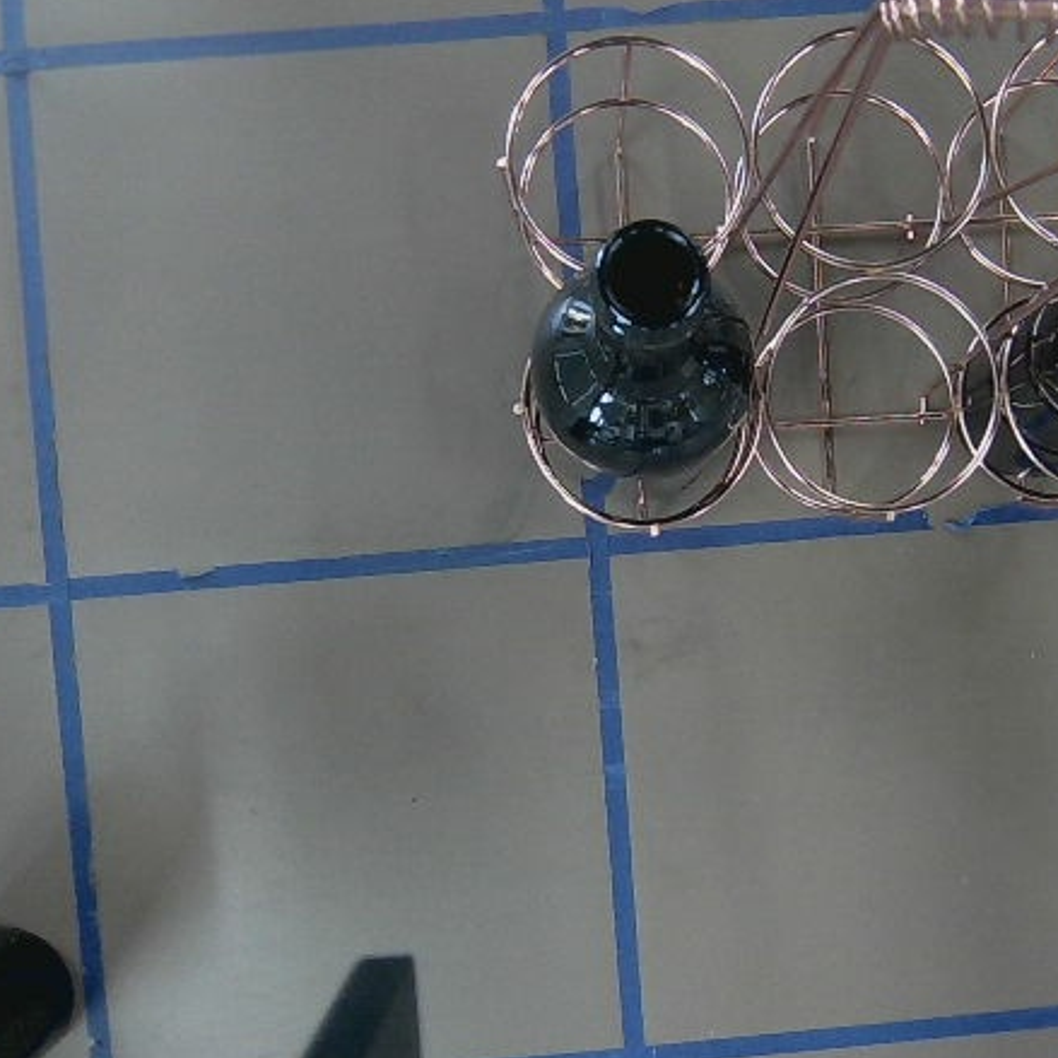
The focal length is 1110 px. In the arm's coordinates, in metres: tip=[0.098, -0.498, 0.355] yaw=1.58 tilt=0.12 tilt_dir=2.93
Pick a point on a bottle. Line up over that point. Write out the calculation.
Bottle: at (644, 355)
Going straight down, the gripper lands at: (678, 708)
Offset right in the image: about -0.013 m
Offset up in the image: about 0.115 m
Image right, in the arm's axes = (cos(yaw), sin(yaw)) = (cos(1.58), sin(1.58)) = (-0.009, 1.000)
Image up, in the arm's axes = (-sin(yaw), cos(yaw)) = (-1.000, -0.009)
Move = offset right * image right + offset up * image up = -0.013 * (-0.009, 1.000) + 0.115 * (-1.000, -0.009) = (-0.115, -0.014) m
Goal = tip + move = (0.098, -0.498) + (-0.115, -0.014) = (-0.017, -0.512) m
Length of the move = sqrt((-0.115)^2 + (-0.014)^2) = 0.116 m
Lined up to begin with (within 0.02 m)? 0.116 >= 0.02, so no
